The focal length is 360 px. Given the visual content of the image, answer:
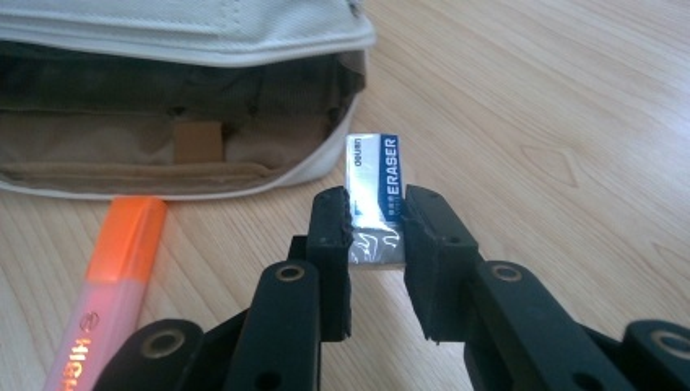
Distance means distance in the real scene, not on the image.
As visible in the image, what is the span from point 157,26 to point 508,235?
160mm

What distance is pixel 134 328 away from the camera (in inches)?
5.69

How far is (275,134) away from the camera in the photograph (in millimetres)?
181

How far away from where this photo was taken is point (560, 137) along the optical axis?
0.587 feet

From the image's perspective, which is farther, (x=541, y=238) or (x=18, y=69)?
(x=18, y=69)

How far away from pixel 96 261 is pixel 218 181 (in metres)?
0.060

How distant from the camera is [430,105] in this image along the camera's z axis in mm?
194

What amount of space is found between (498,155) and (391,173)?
0.106 m

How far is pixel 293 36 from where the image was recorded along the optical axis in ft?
0.390

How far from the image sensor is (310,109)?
184mm

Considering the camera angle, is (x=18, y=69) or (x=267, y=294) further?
(x=18, y=69)

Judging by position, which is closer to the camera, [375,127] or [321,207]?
[321,207]

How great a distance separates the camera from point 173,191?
168mm

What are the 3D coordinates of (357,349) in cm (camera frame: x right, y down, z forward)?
(0.5, 6.0, 13.8)

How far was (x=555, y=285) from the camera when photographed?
14.5cm

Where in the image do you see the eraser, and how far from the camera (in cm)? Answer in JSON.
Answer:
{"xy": [375, 199], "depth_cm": 9.2}

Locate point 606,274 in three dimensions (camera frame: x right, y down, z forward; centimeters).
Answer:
(10.9, 3.3, 14.6)

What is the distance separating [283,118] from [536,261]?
0.137 metres
